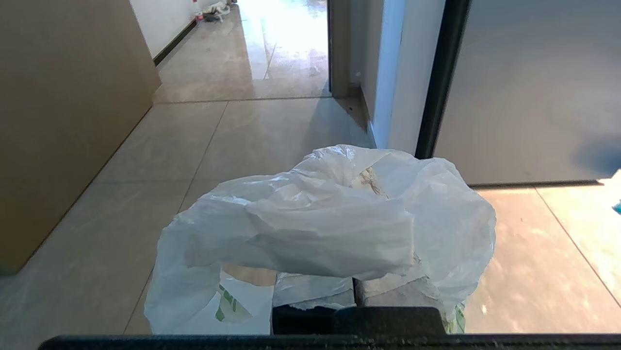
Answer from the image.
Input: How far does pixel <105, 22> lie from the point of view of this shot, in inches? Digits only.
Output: 51.6
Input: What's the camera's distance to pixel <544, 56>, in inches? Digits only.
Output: 30.3
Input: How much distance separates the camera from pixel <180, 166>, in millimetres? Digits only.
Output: 1250
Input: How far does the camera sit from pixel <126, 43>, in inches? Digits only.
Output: 56.9
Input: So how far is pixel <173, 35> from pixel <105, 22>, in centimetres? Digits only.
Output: 111.3
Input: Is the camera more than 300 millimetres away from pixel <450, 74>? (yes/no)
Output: yes
